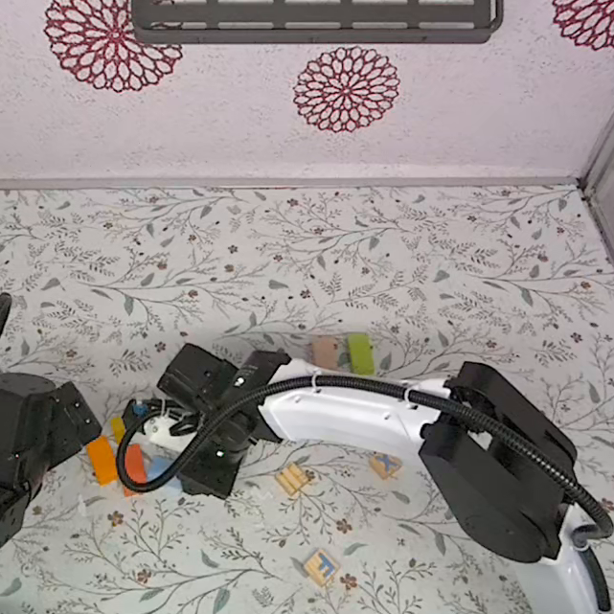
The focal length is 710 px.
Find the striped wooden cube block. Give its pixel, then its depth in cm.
(289, 479), 89.3 cm
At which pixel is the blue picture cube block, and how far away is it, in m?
(321, 567), 0.825 m
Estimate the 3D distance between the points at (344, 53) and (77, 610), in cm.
84.9
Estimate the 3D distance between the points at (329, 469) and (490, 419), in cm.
37.7
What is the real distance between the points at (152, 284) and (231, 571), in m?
0.439
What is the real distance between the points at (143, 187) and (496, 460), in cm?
81.9
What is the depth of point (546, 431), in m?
0.548
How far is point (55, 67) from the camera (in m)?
1.102
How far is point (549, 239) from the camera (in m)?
1.167
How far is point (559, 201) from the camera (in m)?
1.221
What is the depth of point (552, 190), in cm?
123.8
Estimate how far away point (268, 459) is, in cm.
92.7
